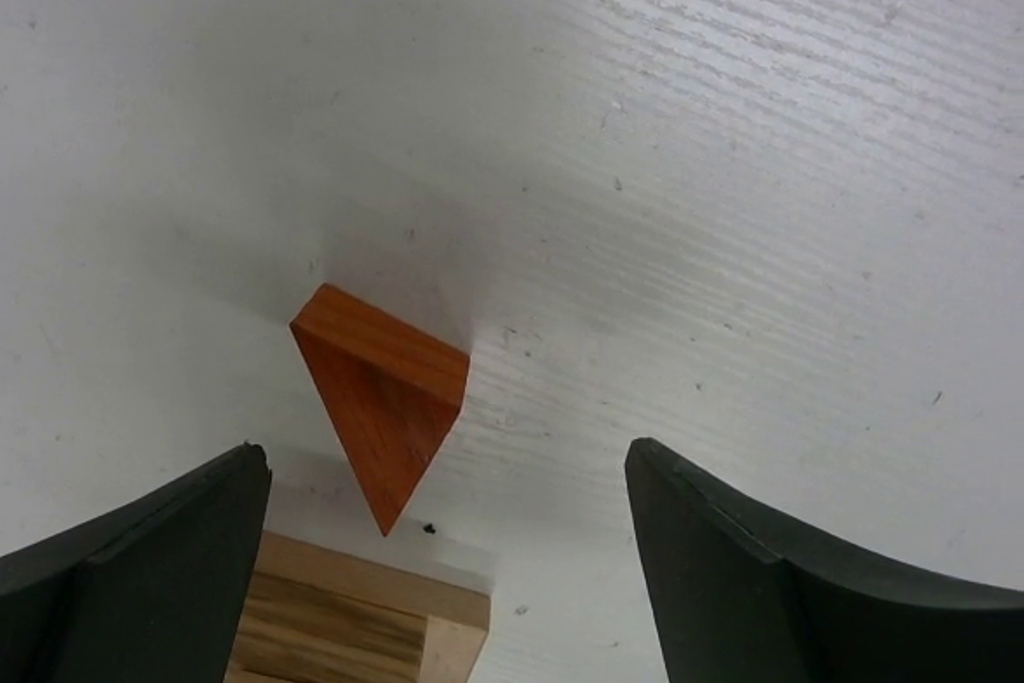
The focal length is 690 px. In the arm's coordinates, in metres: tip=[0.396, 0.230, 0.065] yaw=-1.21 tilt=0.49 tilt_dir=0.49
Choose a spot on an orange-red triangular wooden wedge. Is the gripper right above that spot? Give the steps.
Orange-red triangular wooden wedge: pixel (390, 384)
Where the gripper would land: (449, 441)
Gap right in the image ≈ -0.012 m
Gap up in the image ≈ 0.014 m
Image right, in the arm's axes = (cos(yaw), sin(yaw)) = (cos(-1.21), sin(-1.21)) = (0.353, -0.936)
Image up, in the arm's axes = (-sin(yaw), cos(yaw)) = (0.936, 0.353)
Move = gap right × image right + gap up × image up = -0.012 × (0.353, -0.936) + 0.014 × (0.936, 0.353) = (0.009, 0.016) m
New position = tip + move = (0.396, 0.230) + (0.009, 0.016) = (0.405, 0.246) m
Distance to move = √(0.009² + 0.016²) = 0.018 m
Lined up (within 0.02 m)? 0.018 < 0.02, so yes
